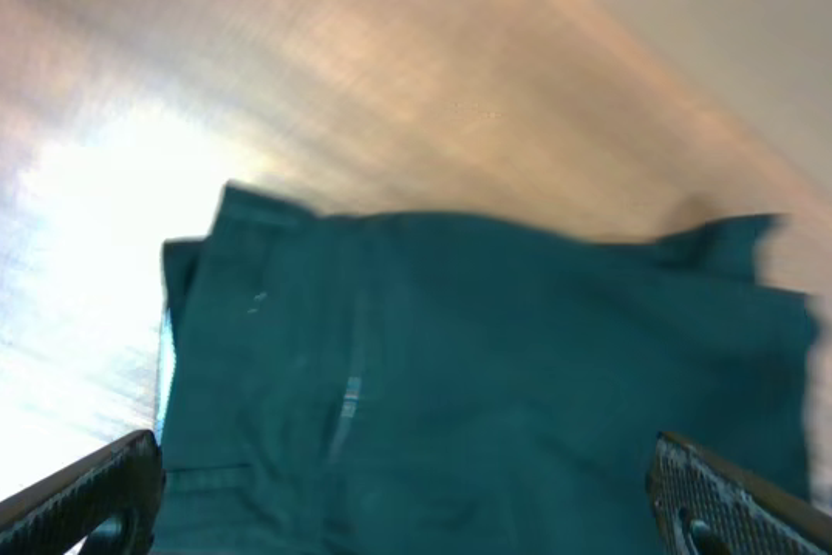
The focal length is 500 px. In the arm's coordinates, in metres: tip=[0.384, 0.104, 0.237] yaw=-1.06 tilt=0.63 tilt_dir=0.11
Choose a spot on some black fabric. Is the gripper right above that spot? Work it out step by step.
Black fabric: pixel (441, 362)
Going straight down, the gripper lands at: (305, 369)
Gap right in the picture ≈ 0.094 m
Gap up in the picture ≈ 0.005 m
Picture right, in the arm's axes = (cos(yaw), sin(yaw)) = (cos(-1.06), sin(-1.06)) = (0.489, -0.872)
Picture up, in the arm's axes = (-sin(yaw), cos(yaw)) = (0.872, 0.489)
Move = gap right × picture right + gap up × picture up = 0.094 × (0.489, -0.872) + 0.005 × (0.872, 0.489) = (0.050, -0.080) m
Target = tip + move = (0.384, 0.104) + (0.050, -0.080) = (0.434, 0.024) m
Distance to move = √(0.050² + (-0.080)²) = 0.094 m
Lined up (within 0.02 m)? 0.094 ≥ 0.02, so no
